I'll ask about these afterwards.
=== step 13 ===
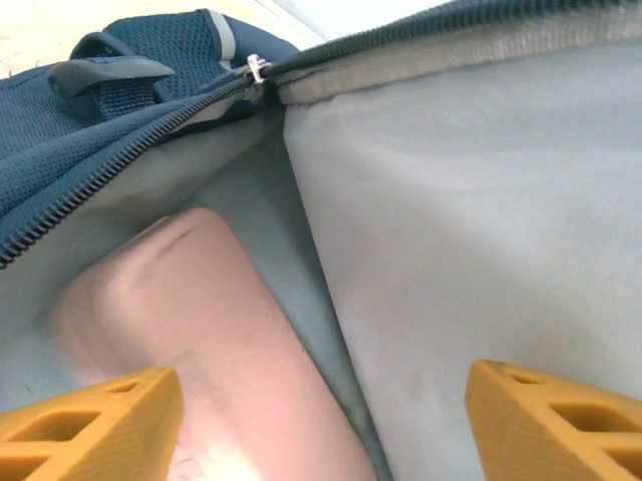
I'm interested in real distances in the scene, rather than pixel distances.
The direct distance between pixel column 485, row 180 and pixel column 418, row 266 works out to 3 centimetres.
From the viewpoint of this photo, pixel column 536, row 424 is 6 centimetres away.
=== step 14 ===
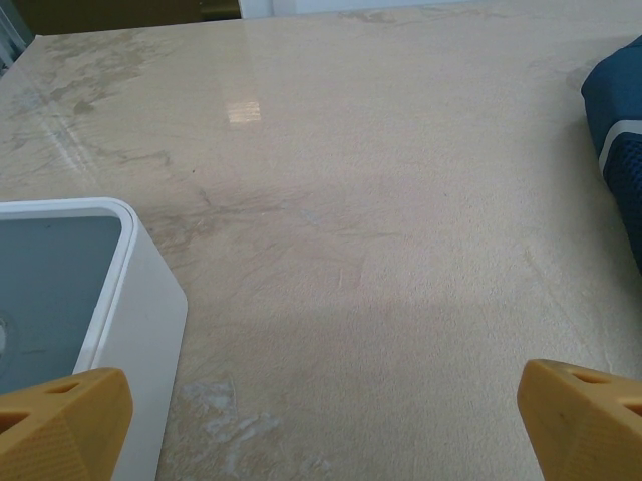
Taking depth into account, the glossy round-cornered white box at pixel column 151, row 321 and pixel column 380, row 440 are 10 centimetres apart.
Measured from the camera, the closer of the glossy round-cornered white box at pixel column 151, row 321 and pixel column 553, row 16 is the glossy round-cornered white box at pixel column 151, row 321.
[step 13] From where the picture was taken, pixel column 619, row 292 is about 7 centimetres away.
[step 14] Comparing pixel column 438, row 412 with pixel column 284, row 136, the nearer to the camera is pixel column 438, row 412.
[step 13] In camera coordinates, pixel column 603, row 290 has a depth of 7 centimetres.
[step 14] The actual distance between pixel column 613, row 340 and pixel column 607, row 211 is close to 8 centimetres.
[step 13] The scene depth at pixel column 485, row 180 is 9 centimetres.
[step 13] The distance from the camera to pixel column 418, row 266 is 11 centimetres.
